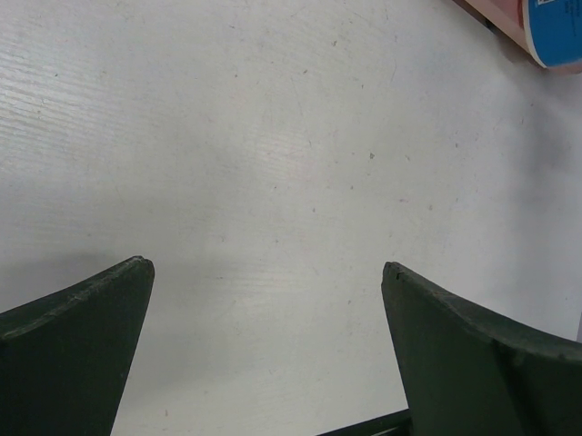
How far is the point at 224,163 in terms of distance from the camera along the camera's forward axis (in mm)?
229

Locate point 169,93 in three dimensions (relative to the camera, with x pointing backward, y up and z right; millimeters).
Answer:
(-205, 66, -64)

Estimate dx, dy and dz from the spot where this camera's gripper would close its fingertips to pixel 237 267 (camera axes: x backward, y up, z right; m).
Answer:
(-0.093, -0.012, -0.023)

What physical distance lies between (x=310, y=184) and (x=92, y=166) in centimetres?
13.8

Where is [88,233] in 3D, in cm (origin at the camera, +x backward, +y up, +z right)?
(-18.8, -0.8, -9.9)

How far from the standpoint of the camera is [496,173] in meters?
0.427

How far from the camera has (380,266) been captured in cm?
32.6

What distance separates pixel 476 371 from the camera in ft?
0.259

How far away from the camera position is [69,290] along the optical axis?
0.339 ft

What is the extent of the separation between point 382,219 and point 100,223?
212 mm

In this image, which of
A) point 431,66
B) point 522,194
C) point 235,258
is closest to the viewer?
point 235,258

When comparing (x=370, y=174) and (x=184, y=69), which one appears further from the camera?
(x=370, y=174)

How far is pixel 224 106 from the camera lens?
0.225m

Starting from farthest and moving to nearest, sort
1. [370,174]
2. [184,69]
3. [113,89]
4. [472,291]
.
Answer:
1. [472,291]
2. [370,174]
3. [184,69]
4. [113,89]

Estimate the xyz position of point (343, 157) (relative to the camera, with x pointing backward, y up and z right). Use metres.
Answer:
(-0.287, 0.044, 0.038)

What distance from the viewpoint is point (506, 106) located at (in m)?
0.425

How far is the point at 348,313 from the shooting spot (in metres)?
0.309

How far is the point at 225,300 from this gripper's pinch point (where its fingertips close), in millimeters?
101

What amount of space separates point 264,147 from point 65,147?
4.34 inches

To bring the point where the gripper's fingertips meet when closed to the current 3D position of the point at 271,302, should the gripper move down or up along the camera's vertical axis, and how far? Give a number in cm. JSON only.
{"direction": "down", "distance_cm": 3.7}

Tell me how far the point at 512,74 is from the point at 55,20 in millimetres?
428

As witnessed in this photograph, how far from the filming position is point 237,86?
229 mm

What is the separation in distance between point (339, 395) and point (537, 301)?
0.375 m

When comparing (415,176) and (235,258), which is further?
(415,176)

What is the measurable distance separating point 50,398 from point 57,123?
135mm

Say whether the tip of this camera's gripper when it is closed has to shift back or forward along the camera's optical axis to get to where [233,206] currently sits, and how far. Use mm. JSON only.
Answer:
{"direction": "forward", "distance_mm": 87}

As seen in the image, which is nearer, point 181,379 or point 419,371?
point 419,371
